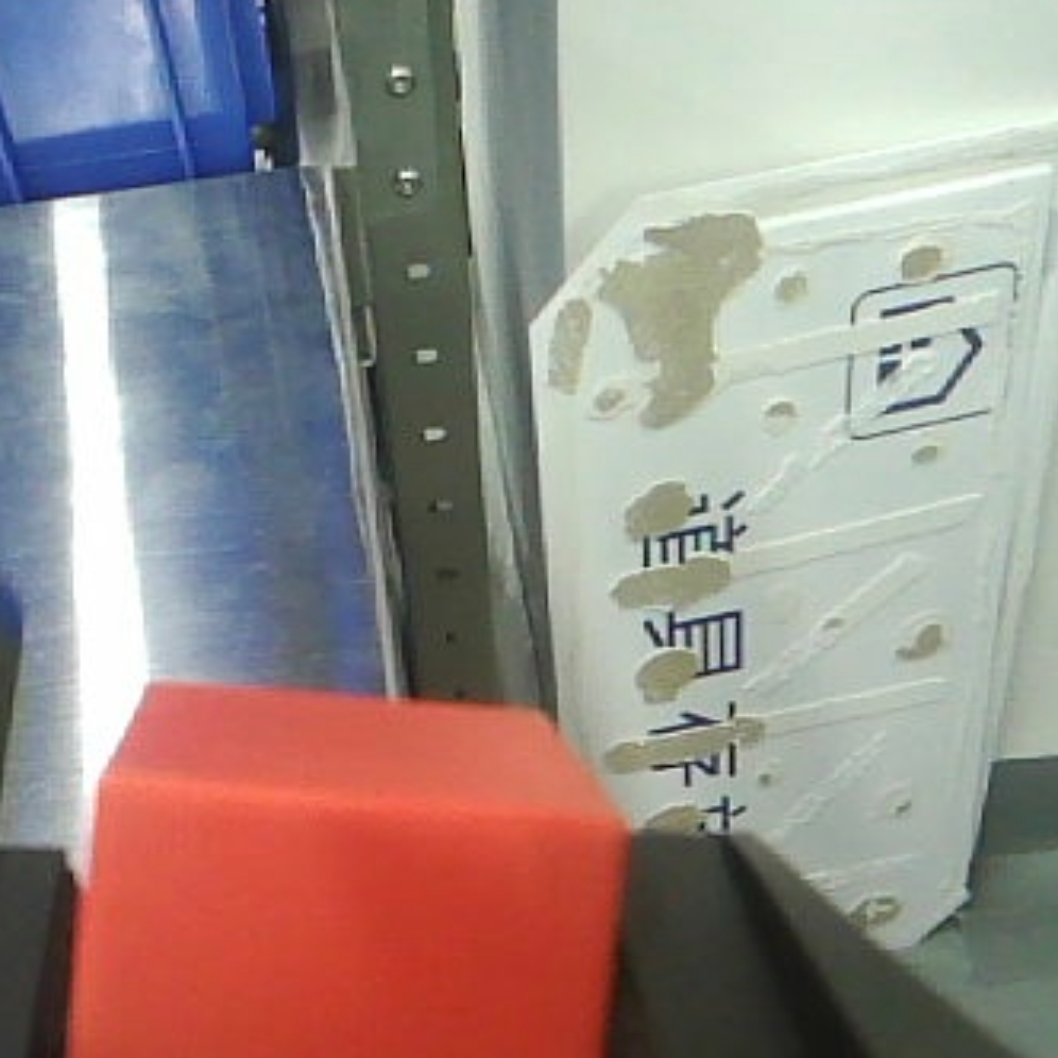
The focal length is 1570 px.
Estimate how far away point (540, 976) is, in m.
0.094
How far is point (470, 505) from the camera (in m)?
0.866
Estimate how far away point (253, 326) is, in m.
0.499
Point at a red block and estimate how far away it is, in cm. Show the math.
Pixel: (358, 900)
Opposite edges: (73, 981), (604, 1025)
Size in the image = sqrt((604 - 73)^2 + (1025 - 981)^2) = 533 px
True size ≈ 3.2 cm
Distance = focal length * true size / size in the image = 1570 * 3.2 / 533 = 9.4 cm
